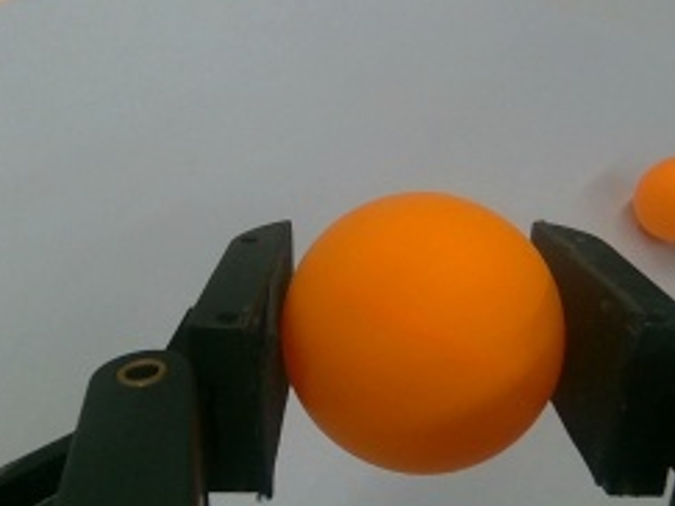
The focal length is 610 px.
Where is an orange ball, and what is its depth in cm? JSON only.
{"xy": [420, 323], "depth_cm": 8.0}
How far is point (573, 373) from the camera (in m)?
0.090
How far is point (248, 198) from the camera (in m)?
0.263
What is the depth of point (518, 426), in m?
0.086
